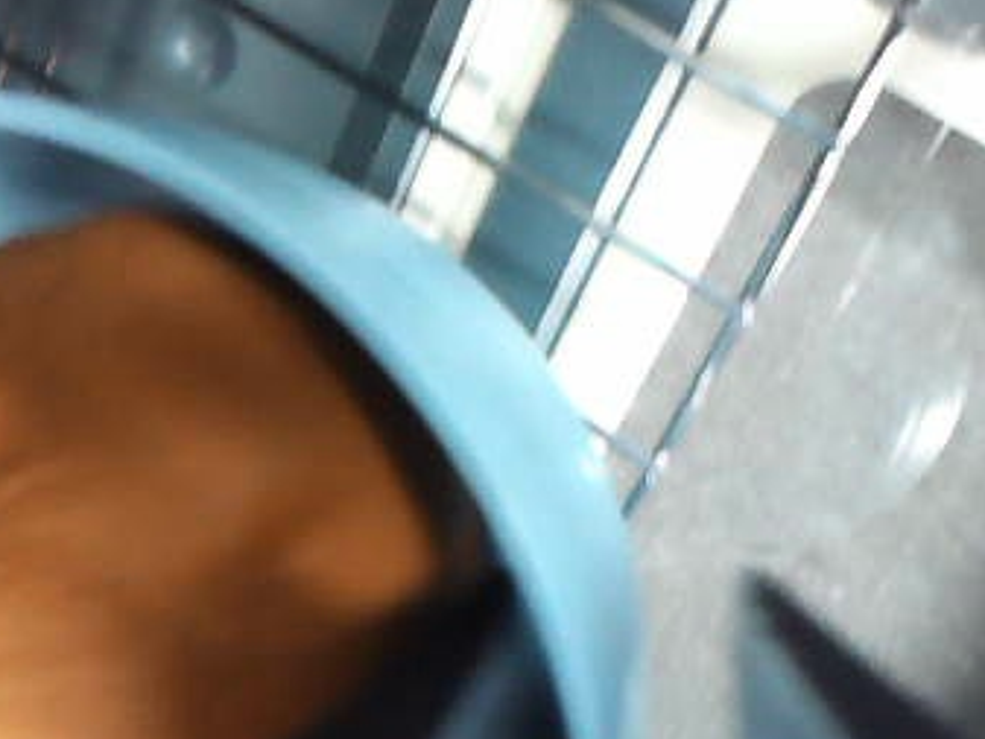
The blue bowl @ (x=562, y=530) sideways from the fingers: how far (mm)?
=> Close to 7 millimetres to the left.
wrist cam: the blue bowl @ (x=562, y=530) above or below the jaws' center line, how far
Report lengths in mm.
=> I'd say 16 millimetres up.
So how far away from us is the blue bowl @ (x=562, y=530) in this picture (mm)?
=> Maybe 114 millimetres.
